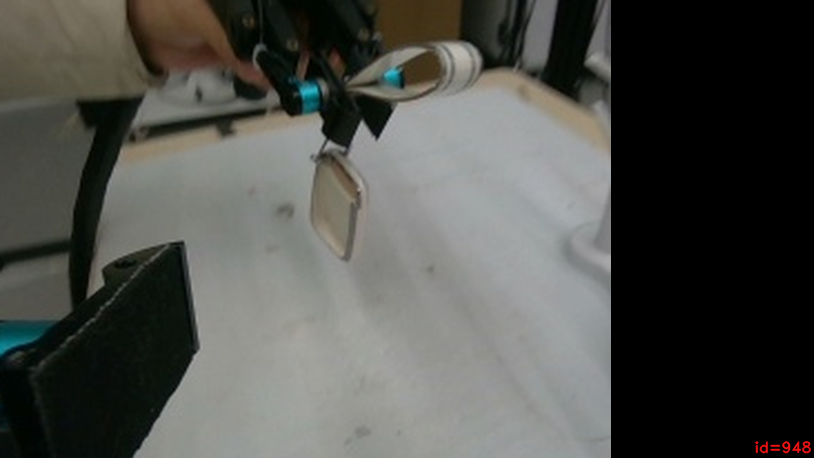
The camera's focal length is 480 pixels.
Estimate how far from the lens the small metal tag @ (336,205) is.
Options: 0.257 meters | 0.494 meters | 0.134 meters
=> 0.257 meters
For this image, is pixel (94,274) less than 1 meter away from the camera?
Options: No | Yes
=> Yes
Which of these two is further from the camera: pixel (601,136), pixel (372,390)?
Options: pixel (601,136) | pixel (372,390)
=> pixel (601,136)
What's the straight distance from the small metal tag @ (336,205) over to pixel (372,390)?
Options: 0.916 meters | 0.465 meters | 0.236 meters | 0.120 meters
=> 0.120 meters
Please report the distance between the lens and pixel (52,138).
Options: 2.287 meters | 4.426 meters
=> 2.287 meters
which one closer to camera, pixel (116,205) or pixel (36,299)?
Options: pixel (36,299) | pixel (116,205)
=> pixel (116,205)
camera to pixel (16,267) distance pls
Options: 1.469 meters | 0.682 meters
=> 1.469 meters
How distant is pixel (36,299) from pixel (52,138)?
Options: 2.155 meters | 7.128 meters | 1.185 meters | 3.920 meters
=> 1.185 meters
